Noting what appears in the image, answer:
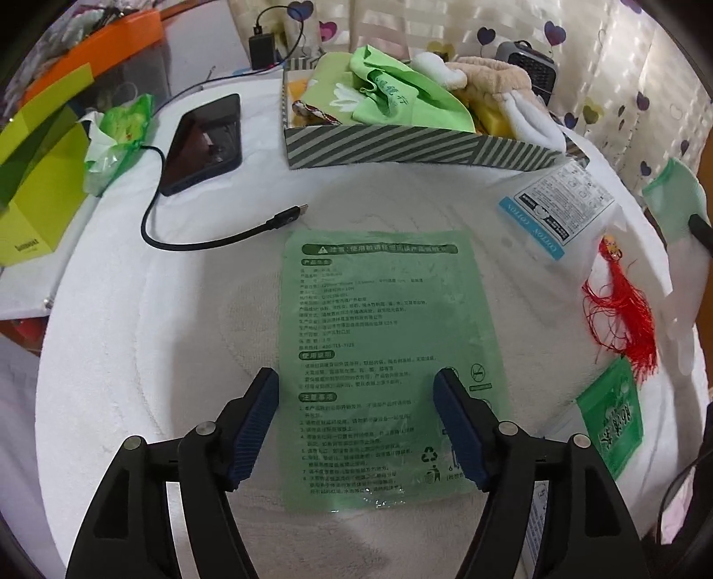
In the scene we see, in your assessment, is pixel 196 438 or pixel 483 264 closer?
pixel 196 438

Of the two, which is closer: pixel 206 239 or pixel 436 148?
pixel 206 239

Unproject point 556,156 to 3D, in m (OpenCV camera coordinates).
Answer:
(0.196, -0.143, 0.186)

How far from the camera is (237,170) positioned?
18.4 centimetres

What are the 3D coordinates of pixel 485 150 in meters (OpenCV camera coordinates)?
(0.108, -0.127, 0.185)

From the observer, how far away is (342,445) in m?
0.108

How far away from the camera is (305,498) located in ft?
0.316

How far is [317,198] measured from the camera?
171 millimetres

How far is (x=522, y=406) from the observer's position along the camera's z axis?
0.382 feet

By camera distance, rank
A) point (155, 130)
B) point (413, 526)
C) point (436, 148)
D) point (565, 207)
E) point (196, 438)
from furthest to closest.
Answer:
point (155, 130) > point (436, 148) > point (565, 207) > point (413, 526) > point (196, 438)

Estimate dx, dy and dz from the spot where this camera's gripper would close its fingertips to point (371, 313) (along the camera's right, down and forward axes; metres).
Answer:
(0.008, -0.029, 0.006)

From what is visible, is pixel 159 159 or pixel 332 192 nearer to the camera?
pixel 332 192

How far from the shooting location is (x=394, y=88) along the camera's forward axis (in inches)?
6.51

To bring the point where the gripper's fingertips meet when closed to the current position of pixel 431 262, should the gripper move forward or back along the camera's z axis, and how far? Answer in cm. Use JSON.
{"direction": "forward", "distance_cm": 2.2}

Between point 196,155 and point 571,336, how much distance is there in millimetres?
316

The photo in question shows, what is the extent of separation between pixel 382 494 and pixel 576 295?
180mm

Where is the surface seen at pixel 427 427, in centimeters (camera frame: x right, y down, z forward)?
(3.2, 5.6, 11.2)

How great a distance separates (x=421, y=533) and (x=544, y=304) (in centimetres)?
14.8

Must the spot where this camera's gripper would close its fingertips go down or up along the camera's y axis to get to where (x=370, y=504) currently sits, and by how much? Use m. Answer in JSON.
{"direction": "down", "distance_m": 0.053}

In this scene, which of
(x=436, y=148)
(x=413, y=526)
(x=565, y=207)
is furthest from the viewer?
(x=436, y=148)

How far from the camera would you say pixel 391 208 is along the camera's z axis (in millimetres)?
170

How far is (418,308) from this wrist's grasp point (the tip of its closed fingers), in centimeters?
4.6

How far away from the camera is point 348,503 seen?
96mm

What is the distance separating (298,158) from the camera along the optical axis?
0.565 feet

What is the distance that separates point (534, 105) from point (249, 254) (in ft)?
0.902

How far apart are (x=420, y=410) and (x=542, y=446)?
61 millimetres

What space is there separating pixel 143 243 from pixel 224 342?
112 millimetres
